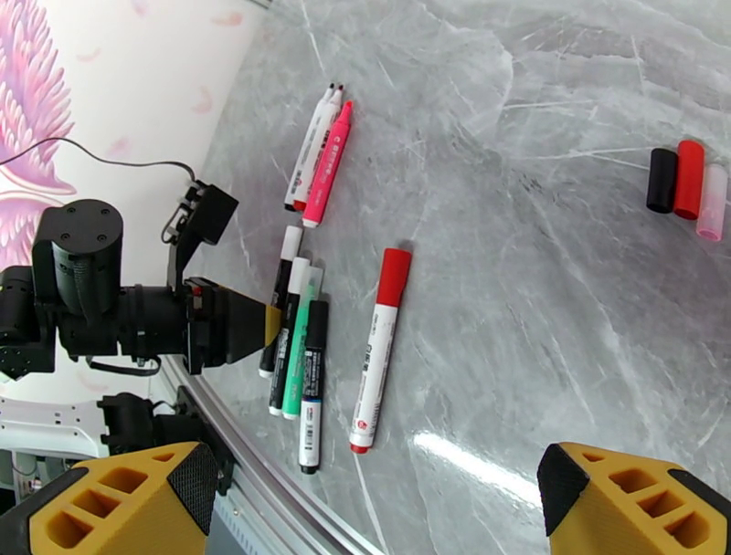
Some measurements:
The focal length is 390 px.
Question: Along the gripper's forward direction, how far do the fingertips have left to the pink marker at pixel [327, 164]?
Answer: 28.1cm

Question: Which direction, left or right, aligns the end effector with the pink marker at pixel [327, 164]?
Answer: left

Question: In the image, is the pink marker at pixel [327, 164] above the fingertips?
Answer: yes

